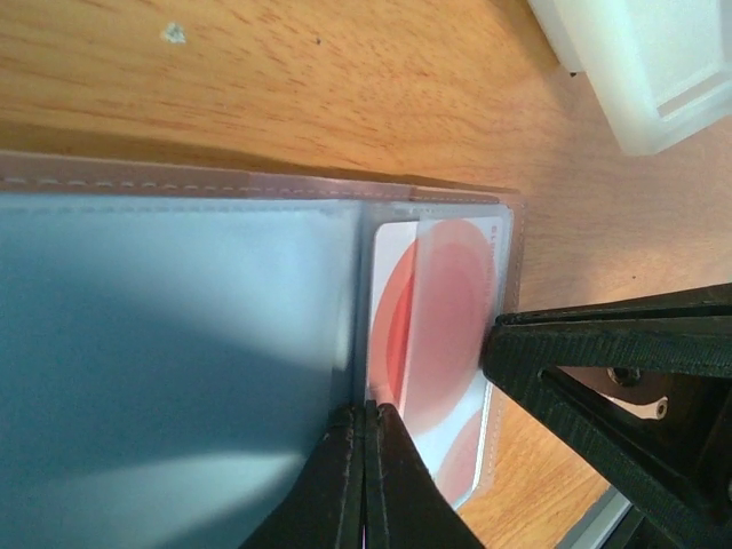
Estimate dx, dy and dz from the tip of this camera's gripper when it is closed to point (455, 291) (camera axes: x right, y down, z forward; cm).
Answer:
(2.4, -2.9, 2.4)

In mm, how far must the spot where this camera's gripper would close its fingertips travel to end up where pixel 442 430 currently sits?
42

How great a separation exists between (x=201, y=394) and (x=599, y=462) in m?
0.101

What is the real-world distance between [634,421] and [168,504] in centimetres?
12.6

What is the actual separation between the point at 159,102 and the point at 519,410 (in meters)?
0.165

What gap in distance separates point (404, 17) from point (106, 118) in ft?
0.213

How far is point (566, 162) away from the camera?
0.163m

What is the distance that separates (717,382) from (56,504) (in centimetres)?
15.3

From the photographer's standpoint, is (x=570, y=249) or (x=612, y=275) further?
(x=612, y=275)

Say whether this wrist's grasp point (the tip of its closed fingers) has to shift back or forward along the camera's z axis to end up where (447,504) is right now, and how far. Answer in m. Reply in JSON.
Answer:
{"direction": "back", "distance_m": 0.037}

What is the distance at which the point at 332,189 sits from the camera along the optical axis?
8.9 centimetres

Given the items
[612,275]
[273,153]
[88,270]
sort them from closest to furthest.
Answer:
[88,270] < [273,153] < [612,275]

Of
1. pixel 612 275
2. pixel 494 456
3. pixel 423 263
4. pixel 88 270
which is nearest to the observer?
pixel 88 270

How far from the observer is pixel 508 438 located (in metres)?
0.175

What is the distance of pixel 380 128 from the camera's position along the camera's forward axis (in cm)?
9.7

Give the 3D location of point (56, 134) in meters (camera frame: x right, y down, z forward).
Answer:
(-0.040, -0.018, 0.058)

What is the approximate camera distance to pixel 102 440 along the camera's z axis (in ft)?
0.212

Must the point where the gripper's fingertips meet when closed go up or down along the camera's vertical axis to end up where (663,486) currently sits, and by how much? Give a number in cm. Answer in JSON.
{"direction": "down", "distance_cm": 1.8}

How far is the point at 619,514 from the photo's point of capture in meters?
0.335

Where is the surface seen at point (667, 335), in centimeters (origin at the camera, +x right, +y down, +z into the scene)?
(7.1, 1.5, 10.3)

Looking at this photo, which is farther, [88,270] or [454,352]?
[454,352]

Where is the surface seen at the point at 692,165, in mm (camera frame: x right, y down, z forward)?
(219, -70, 293)

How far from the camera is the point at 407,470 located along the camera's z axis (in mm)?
66

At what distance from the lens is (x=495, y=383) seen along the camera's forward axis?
0.127 metres

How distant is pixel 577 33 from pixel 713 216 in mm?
383

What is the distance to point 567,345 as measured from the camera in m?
0.114
